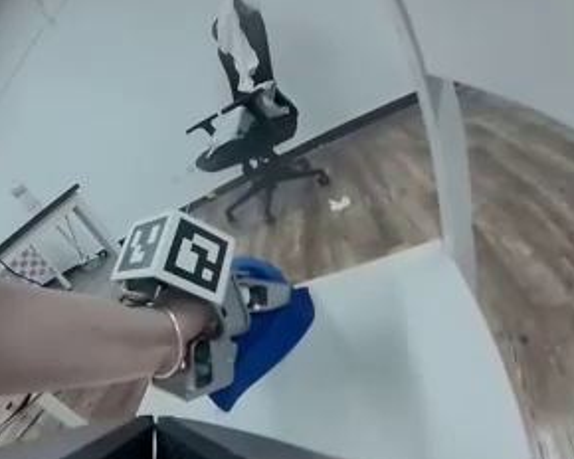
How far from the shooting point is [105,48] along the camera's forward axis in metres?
1.916

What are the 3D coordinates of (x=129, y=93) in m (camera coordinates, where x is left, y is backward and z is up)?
(1.180, -2.120, 1.158)

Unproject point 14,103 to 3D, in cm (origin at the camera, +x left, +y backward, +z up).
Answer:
(247.3, -201.2, 137.9)

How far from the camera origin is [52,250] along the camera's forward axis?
2920 millimetres

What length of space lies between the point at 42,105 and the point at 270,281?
10.007 feet

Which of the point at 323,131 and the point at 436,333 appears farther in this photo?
the point at 323,131

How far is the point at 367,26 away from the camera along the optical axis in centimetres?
197.5

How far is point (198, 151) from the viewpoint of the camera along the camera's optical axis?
240.1cm

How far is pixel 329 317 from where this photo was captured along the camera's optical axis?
34.7cm

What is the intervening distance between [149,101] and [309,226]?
170.3 cm

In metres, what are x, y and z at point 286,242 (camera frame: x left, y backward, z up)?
(0.003, -1.434, -0.059)

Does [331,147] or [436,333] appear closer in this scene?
[436,333]

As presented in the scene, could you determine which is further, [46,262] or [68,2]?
[46,262]

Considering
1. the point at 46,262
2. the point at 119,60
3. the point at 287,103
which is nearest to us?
the point at 287,103

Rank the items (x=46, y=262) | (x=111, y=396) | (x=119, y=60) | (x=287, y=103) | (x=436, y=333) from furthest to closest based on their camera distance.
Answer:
(x=46, y=262), (x=119, y=60), (x=287, y=103), (x=111, y=396), (x=436, y=333)

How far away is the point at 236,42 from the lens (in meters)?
1.605

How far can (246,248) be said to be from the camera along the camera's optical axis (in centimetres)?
155.3

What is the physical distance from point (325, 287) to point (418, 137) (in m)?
1.641

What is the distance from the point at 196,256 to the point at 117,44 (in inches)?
99.51

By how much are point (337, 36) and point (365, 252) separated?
163.3 cm

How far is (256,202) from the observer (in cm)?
202.8

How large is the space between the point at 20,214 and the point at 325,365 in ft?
13.089

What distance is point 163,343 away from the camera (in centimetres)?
20.3
